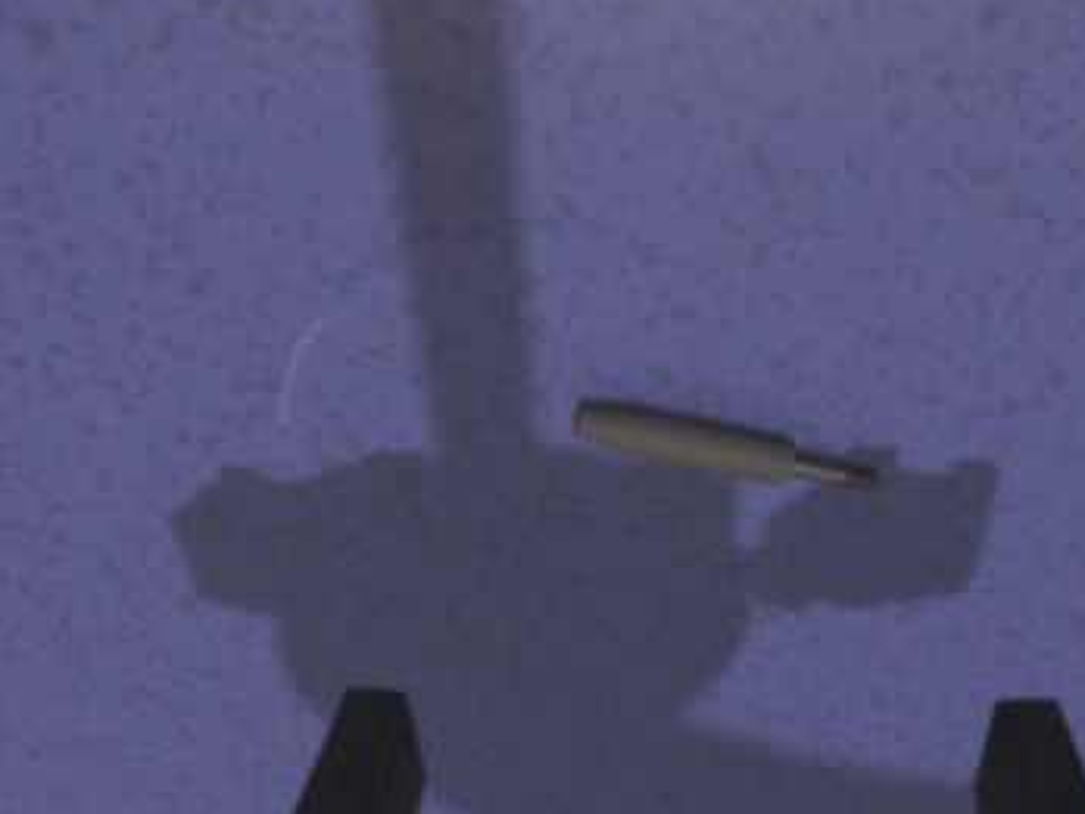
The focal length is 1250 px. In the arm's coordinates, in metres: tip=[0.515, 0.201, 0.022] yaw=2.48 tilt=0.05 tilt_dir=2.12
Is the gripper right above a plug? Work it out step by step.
Plug: pixel (712, 447)
Spot straight below the gripper: (684, 430)
Gap right in the image ≈ 0.004 m
Gap up in the image ≈ -0.002 m
Image right, in the arm's axes = (cos(yaw), sin(yaw)) = (cos(2.48), sin(2.48)) = (-0.789, 0.614)
Image up, in the arm's axes = (-sin(yaw), cos(yaw)) = (-0.614, -0.789)
Move = gap right × image right + gap up × image up = 0.004 × (-0.789, 0.614) + (-0.002) × (-0.614, -0.789) = (-0.002, 0.004) m
Target = tip + move = (0.515, 0.201) + (-0.002, 0.004) = (0.513, 0.205) m
Distance to move = √((-0.002)² + 0.004²) = 0.004 m
Lined up (within 0.02 m)? 0.004 < 0.02, so yes
